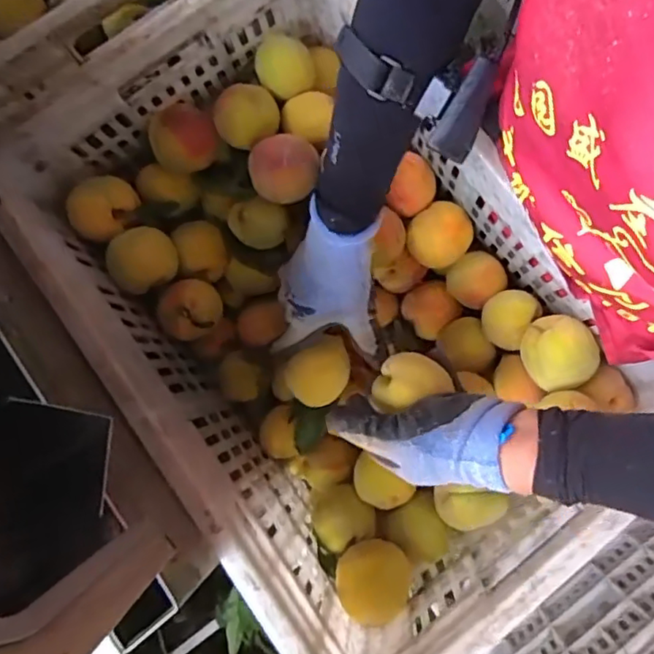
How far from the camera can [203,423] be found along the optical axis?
507 mm

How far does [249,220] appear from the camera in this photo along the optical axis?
559 mm

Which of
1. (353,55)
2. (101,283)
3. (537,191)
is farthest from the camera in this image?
(101,283)

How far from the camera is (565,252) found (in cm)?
31.8

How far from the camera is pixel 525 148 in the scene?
29.8cm

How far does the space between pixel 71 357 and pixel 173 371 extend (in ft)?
0.359

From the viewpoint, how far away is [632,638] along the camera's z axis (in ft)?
2.201

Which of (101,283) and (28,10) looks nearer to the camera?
(101,283)

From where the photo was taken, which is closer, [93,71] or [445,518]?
[93,71]

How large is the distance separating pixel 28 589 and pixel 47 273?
22.0 centimetres

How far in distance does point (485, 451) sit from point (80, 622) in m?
0.238

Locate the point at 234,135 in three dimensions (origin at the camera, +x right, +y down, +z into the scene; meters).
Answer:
(-0.088, -0.187, 0.548)

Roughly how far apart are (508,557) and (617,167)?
1.156 feet

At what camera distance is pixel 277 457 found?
0.612m

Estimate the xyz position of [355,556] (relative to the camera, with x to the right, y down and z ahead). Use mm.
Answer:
(27, 196, 521)

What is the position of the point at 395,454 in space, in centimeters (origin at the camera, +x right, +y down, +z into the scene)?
(5.0, 8.9, 41.6)

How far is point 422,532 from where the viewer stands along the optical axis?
0.549m

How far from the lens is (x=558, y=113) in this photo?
246 millimetres

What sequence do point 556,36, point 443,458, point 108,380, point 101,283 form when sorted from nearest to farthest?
point 556,36, point 443,458, point 108,380, point 101,283

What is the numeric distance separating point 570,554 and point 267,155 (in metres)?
0.402

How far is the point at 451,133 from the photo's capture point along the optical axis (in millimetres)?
368

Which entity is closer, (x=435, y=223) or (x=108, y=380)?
(x=108, y=380)

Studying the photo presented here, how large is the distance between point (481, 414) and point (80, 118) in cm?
41.3
